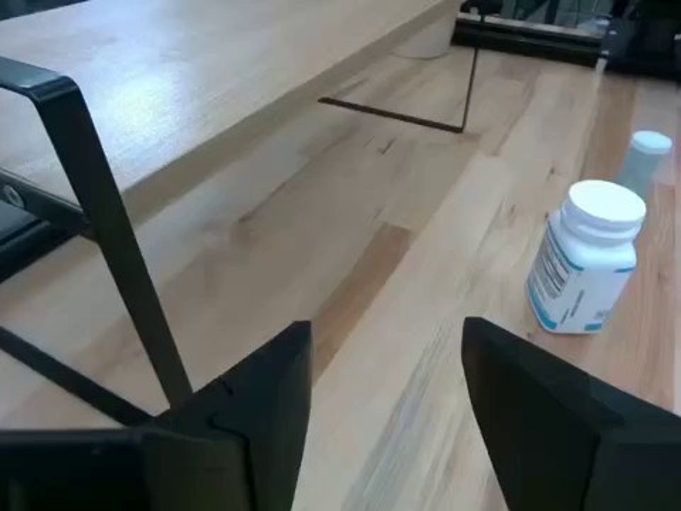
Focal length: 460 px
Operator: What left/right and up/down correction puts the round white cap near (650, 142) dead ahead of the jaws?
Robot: Correction is 219 mm right and 22 mm up.
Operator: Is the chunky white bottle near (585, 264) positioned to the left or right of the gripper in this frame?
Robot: I'm going with right.
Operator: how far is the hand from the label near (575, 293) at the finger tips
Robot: It's 190 mm.
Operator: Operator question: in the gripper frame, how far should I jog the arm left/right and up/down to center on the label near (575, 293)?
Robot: The alignment correction needed for the label near (575, 293) in the end effector's frame is 119 mm right and 50 mm down.
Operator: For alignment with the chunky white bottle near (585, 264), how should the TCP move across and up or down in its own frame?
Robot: Move the gripper 118 mm right and 30 mm down.
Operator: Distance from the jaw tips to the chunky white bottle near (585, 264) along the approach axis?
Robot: 133 mm in the pointing direction.
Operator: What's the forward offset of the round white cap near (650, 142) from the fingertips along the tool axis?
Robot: 257 mm along the approach axis.
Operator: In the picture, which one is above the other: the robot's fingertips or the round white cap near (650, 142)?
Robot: In the picture, the round white cap near (650, 142) is above the robot's fingertips.
